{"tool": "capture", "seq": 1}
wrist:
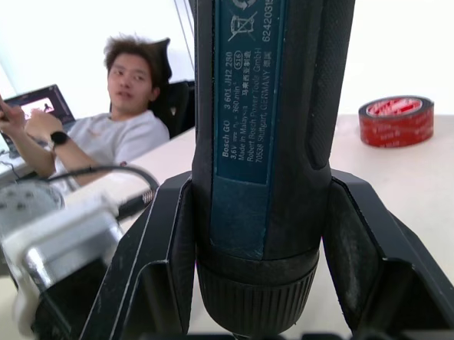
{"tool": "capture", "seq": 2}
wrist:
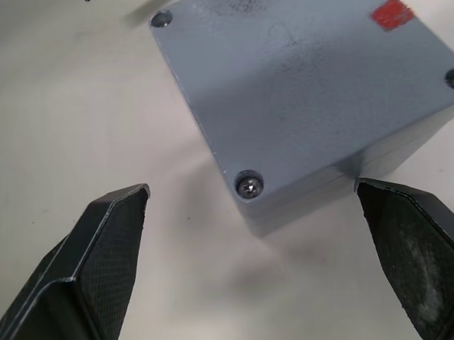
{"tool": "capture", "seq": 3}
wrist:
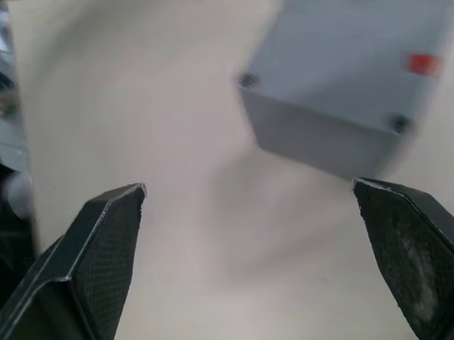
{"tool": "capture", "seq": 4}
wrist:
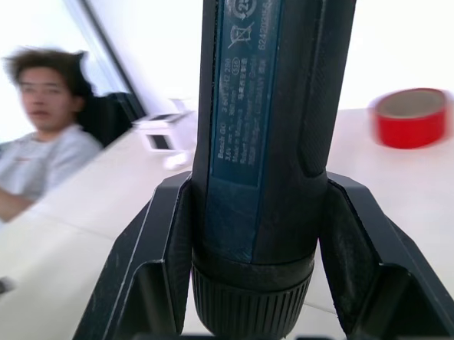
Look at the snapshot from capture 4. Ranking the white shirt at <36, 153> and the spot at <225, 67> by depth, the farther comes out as the white shirt at <36, 153>.
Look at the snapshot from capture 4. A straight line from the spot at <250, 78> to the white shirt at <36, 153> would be 42.8 inches long.
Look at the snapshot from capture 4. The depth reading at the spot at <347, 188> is 2.9 inches.
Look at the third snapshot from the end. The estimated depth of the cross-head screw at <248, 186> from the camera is 3.1 inches.
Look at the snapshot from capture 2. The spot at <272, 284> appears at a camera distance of 4.7 inches.
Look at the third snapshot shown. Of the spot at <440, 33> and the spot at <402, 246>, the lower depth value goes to the spot at <402, 246>.
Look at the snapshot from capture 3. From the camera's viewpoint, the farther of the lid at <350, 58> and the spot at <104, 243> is the lid at <350, 58>.
